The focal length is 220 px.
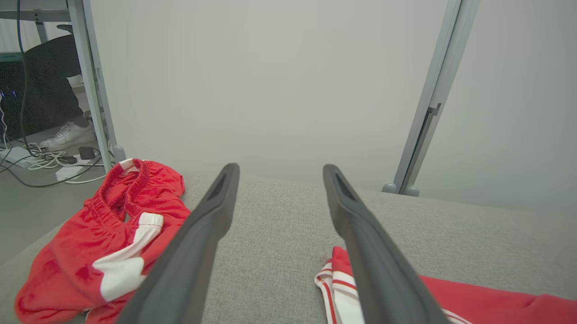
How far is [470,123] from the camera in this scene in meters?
0.601

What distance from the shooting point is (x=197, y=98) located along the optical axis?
0.689 meters

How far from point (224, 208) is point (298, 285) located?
0.606 ft

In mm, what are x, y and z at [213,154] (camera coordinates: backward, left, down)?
(-762, 254, -12)

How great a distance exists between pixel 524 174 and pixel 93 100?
154.5 centimetres

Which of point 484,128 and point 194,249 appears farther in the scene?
point 484,128

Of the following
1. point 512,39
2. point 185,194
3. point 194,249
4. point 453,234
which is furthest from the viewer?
point 512,39

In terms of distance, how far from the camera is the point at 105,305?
169 mm

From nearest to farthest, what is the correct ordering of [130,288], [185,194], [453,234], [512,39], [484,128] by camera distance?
[130,288]
[453,234]
[185,194]
[512,39]
[484,128]

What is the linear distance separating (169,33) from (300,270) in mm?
711

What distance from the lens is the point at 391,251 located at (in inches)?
2.51

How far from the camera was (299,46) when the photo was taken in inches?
23.14

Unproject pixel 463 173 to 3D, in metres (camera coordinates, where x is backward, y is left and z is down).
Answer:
(-0.661, -0.541, 0.049)

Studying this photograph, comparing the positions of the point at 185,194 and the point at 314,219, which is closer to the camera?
the point at 314,219

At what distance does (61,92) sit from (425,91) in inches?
70.48

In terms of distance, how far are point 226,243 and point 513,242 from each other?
40.5 centimetres

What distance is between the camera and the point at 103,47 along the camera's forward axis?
66.3 cm

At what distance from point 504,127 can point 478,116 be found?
8.2 centimetres

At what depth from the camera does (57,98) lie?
1.197 m

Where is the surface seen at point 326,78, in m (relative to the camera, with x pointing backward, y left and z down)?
(-0.609, -0.107, -0.222)

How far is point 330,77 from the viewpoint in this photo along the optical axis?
23.90 inches

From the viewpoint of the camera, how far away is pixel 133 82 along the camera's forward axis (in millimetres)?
697

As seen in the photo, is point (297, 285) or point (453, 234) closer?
point (297, 285)
